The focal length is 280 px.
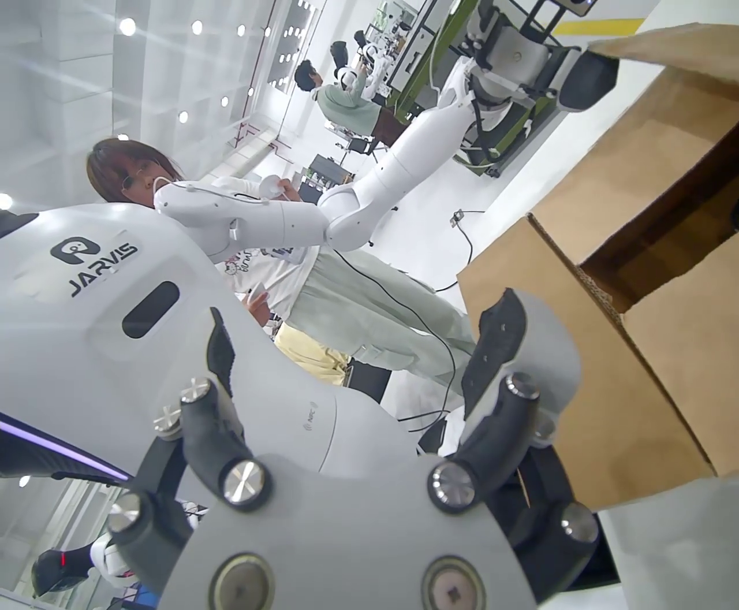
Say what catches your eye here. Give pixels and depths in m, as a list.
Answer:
- box wall (635, 359): 0.187 m

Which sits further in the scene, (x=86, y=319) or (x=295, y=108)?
(x=295, y=108)

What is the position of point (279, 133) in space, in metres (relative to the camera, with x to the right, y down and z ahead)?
(-1.557, -3.103, 5.182)

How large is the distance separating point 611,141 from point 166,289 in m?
0.482

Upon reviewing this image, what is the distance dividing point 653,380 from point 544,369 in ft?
0.599

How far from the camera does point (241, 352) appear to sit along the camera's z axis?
0.334 m

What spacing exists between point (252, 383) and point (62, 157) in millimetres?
4708

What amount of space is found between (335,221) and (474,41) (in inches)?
14.31

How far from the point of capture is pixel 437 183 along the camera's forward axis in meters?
2.585

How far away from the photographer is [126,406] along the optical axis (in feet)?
0.747

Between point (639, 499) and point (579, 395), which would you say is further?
point (579, 395)

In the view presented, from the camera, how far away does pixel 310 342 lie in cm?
151.0

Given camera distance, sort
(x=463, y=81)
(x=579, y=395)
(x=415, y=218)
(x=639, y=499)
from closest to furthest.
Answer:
(x=639, y=499) → (x=579, y=395) → (x=463, y=81) → (x=415, y=218)

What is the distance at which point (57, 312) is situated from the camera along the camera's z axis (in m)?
0.197

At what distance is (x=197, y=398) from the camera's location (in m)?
0.075

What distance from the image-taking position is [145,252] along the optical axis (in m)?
0.264

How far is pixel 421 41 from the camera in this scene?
151.5 cm

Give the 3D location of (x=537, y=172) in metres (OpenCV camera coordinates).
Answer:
(0.392, -0.270, 0.583)
